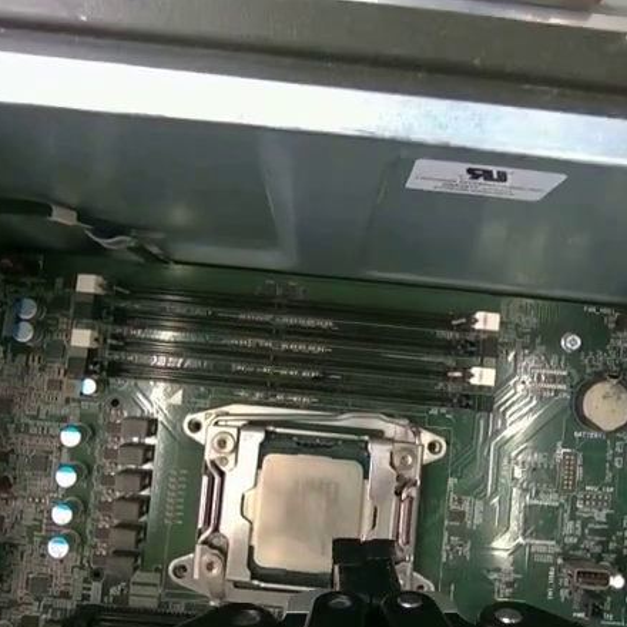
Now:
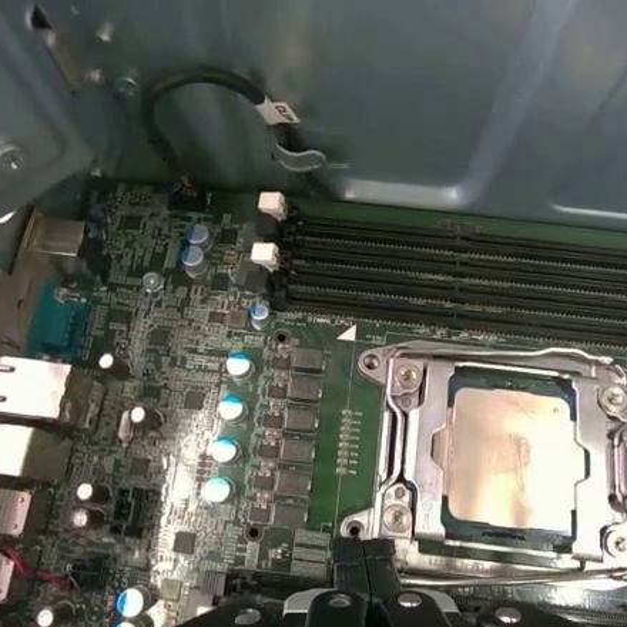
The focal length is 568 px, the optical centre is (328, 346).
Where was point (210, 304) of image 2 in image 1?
[47, 371]
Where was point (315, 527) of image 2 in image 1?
[148, 569]
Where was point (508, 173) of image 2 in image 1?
[311, 255]
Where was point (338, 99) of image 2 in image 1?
[124, 212]
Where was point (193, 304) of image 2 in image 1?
[32, 372]
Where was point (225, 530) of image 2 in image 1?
[73, 573]
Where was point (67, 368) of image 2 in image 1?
out of view
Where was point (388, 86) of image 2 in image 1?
[164, 209]
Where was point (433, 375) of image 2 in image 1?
[246, 441]
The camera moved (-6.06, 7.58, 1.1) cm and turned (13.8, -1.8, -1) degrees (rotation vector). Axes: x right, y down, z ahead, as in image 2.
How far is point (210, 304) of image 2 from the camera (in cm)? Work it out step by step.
Match in image 1: (47, 371)
Lens distortion: small
Corrected for the turn = (47, 371) rotated by (-13.8, 1.8, 1) degrees = (57, 506)
Shift in y = 506 − 304 = 202 px
Pixels from centre = 506 − 346 = 160 px
Depth = (focal length × move down − pixels from centre × move ahead) ÷ shift = (568 × 7.58 − 160 × 1.1) ÷ 202 = (4305.44 − 176) ÷ 202 = 4129.44 ÷ 202 = 20.4 cm
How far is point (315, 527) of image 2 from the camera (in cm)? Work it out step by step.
Match in image 1: (148, 569)
Lens distortion: small
Corrected for the turn = (148, 569) rotated by (-13.8, 1.8, 1) degrees = (139, 740)
Shift in y = 740 − 527 = 213 px
Pixels from centre = 740 − 346 = 394 px
Depth = (focal length × move down − pixels from centre × move ahead) ÷ shift = (568 × 7.58 − 394 × 1.1) ÷ 213 = (4305.44 − 433.4) ÷ 213 = 3872.04 ÷ 213 = 18.2 cm
